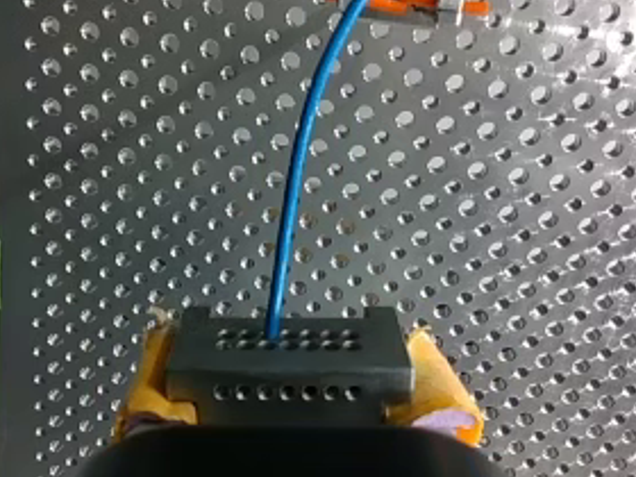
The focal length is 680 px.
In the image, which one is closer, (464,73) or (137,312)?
(464,73)

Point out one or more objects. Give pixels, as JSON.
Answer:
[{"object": "blue cable", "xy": [300, 162]}, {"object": "dark grey connector", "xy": [287, 348]}]

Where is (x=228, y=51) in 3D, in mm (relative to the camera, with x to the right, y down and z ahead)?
(-44, -91, 335)

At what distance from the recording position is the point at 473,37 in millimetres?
327

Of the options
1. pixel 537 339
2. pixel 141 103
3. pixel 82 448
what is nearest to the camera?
pixel 141 103

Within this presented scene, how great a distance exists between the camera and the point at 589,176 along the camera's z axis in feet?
1.142

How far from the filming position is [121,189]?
1.201 feet

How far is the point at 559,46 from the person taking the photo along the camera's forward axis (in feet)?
1.073

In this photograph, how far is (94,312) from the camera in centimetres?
39.4

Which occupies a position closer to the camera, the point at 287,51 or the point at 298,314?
the point at 287,51

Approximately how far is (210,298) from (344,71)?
0.478 ft

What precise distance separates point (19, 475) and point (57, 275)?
0.155m

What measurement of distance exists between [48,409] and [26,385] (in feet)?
0.071

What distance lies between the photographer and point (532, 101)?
0.336 metres

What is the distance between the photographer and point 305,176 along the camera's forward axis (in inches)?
14.01

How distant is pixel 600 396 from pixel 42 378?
33.1cm

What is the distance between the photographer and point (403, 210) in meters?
0.360

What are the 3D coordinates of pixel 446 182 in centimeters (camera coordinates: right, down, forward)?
(6.5, -2.8, 35.3)
